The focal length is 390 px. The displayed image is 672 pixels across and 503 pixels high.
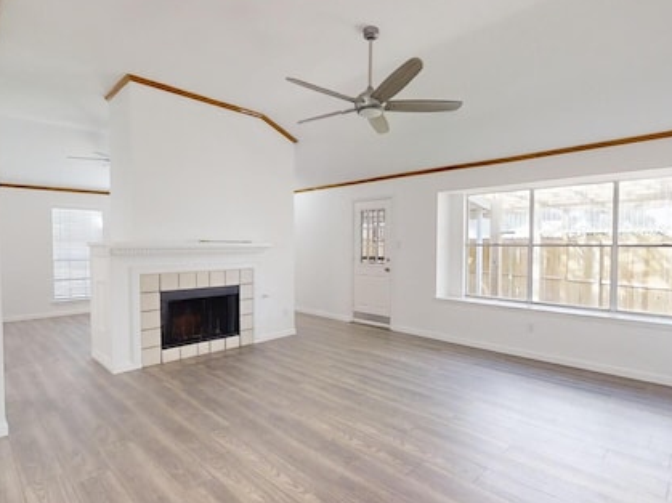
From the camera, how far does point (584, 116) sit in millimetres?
3687

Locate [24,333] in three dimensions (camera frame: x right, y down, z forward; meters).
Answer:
(-4.46, 1.20, 5.79)

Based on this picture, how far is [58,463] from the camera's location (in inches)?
94.4

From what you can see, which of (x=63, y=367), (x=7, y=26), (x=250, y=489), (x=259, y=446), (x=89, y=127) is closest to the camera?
(x=250, y=489)

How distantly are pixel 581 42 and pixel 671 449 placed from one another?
9.76 feet

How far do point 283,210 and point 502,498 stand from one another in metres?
4.42

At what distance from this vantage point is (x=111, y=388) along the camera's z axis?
11.9 feet

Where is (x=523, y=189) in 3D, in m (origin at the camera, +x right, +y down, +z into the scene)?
(2.45, -0.80, 4.90)

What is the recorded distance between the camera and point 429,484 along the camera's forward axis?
6.85 feet

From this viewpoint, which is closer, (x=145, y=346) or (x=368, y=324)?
(x=145, y=346)

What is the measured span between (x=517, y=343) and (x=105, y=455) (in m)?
4.24

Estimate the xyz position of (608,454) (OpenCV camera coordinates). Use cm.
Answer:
(174, 129, 235)

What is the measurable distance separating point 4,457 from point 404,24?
4072mm

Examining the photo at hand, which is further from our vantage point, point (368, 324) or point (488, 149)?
point (368, 324)

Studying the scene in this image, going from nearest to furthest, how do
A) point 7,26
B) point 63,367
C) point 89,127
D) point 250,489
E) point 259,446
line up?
point 250,489, point 259,446, point 7,26, point 63,367, point 89,127

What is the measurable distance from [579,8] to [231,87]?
11.1 feet

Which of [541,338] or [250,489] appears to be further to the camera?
[541,338]

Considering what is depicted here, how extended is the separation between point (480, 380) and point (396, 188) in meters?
3.28

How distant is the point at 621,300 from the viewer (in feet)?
13.6

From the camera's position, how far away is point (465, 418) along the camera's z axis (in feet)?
9.42

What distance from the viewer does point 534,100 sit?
3.68 metres

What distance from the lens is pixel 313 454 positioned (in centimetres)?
243

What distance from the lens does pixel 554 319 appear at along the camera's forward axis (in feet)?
14.1
